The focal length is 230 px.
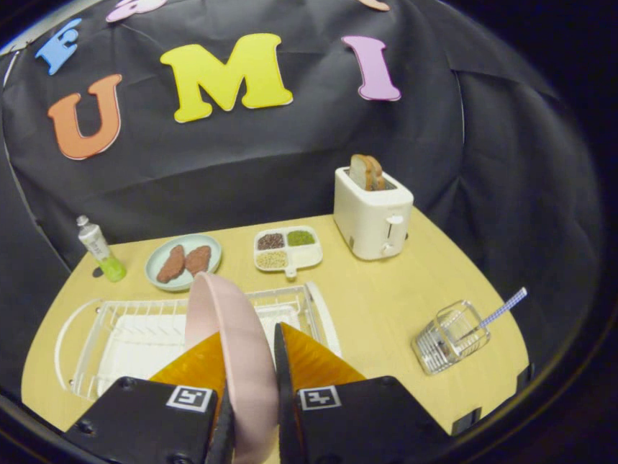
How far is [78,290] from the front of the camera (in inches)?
15.76

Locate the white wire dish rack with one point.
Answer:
(116, 330)

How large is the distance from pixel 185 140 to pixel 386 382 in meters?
0.721

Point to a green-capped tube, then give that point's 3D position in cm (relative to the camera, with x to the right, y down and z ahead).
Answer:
(99,247), at (-48.8, 4.1, 38.1)

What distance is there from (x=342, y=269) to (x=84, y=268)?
821mm

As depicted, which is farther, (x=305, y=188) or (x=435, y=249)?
(x=305, y=188)

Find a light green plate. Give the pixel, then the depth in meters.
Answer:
(183, 259), 0.522 meters

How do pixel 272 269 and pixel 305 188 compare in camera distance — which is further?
pixel 305 188

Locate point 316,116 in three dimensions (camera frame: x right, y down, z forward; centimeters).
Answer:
(4.0, -39.6, 61.8)

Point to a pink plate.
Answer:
(233,344)

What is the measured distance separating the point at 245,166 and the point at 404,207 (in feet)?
1.534

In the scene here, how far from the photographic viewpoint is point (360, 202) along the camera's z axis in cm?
46.3

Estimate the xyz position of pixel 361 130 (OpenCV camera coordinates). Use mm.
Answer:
(188, -375, 676)

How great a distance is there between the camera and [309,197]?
767 millimetres

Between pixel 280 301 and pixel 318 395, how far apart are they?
0.368m

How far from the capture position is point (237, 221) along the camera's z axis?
748 mm

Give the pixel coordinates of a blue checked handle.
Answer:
[501, 310]

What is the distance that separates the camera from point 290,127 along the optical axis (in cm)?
62.1

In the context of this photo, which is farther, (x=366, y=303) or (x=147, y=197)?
(x=147, y=197)

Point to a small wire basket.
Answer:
(449, 338)

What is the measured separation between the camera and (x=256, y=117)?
577 mm

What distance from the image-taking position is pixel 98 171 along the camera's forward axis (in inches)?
19.19

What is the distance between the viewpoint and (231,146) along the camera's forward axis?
606mm
